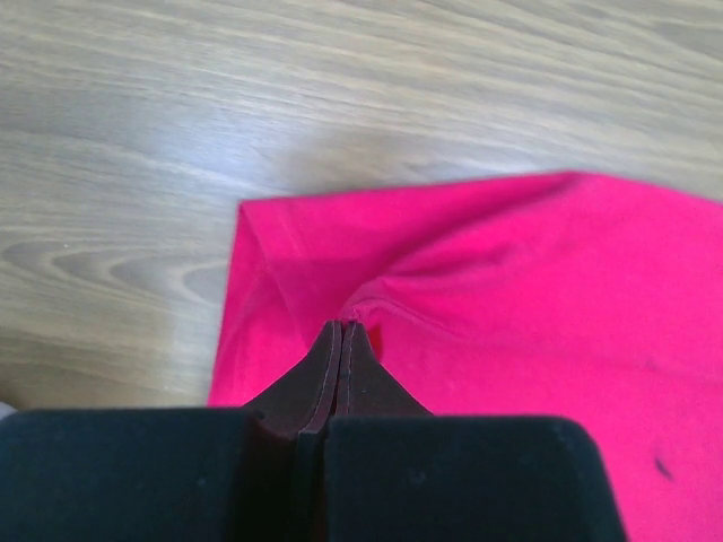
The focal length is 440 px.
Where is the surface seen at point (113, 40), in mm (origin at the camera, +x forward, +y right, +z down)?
(200, -115, -108)

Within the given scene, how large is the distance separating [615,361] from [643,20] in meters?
0.18

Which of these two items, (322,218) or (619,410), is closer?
(322,218)

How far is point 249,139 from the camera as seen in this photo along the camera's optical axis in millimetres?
214

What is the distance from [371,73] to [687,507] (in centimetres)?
33.4

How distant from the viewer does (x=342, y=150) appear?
0.22 metres

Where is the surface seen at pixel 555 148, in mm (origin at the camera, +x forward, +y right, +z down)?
(229, 99, -67)

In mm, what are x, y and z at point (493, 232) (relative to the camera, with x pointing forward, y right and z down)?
(230, 67, -23)

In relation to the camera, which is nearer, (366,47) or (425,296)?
(366,47)

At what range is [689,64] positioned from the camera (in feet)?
0.74

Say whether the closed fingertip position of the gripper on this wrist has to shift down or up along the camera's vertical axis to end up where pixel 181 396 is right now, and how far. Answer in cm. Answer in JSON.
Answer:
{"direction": "down", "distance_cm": 4.7}

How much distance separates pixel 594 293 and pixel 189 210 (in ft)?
0.73

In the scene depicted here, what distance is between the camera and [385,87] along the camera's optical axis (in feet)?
0.70

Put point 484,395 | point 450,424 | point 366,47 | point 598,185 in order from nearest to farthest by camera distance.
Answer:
1. point 450,424
2. point 366,47
3. point 598,185
4. point 484,395

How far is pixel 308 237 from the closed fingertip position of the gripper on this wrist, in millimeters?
87

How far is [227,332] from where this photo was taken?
9.15 inches

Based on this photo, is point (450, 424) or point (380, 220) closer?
point (450, 424)

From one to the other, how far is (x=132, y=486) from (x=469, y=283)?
218 mm

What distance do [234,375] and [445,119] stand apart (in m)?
0.17

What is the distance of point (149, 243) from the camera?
0.723 feet

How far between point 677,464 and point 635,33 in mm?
259

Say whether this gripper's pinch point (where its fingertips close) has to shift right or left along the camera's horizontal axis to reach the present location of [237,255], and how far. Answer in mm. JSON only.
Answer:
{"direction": "left", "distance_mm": 58}

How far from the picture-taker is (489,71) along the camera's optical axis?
0.715 ft

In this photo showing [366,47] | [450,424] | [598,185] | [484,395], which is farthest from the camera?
[484,395]

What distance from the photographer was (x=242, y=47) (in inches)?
8.08

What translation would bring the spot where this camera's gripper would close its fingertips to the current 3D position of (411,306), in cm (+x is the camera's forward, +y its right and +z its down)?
(8.8, 3.2, -0.3)

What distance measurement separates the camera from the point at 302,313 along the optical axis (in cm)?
22.8
